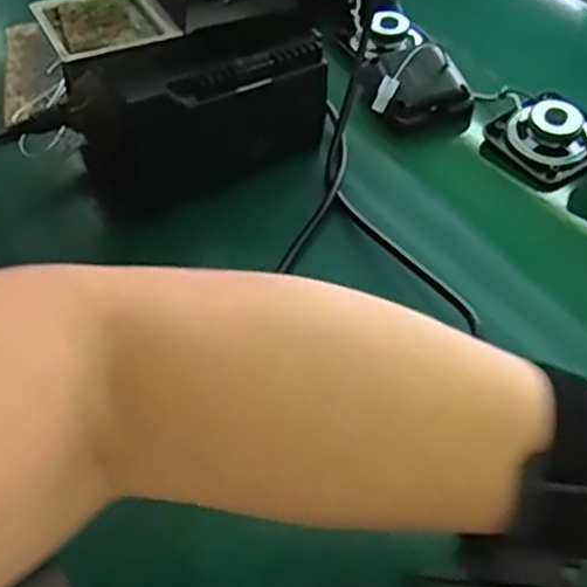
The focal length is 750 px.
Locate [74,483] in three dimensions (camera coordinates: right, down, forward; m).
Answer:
(-0.066, 0.057, 0.227)

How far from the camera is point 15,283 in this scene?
0.224 m

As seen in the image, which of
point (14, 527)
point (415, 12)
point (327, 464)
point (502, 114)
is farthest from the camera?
point (415, 12)

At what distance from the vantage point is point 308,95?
0.479m

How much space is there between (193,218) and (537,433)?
1.001 feet

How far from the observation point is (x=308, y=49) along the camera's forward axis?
1.521ft

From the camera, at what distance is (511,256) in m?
0.499

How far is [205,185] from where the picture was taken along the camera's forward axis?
1.610 ft

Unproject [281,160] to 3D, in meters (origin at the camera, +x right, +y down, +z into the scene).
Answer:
(-0.008, -0.089, 0.500)

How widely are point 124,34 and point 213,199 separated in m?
0.121

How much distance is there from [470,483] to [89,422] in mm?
118

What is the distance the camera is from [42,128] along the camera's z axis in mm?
506

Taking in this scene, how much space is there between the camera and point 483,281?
1.606ft

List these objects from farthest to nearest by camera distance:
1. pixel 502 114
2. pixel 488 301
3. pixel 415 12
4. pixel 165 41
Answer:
1. pixel 415 12
2. pixel 502 114
3. pixel 488 301
4. pixel 165 41

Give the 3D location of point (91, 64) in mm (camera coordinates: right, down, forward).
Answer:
(-111, -125, 402)

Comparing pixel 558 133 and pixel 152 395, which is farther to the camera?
pixel 558 133

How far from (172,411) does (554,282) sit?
1.095 feet

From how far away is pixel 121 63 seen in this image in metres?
0.409

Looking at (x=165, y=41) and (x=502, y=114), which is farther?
(x=502, y=114)

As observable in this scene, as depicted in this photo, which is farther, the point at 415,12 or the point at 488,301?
the point at 415,12

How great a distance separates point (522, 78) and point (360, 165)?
8.88 inches

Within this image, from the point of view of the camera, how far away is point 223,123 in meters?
0.473

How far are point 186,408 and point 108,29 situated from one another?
0.282 metres
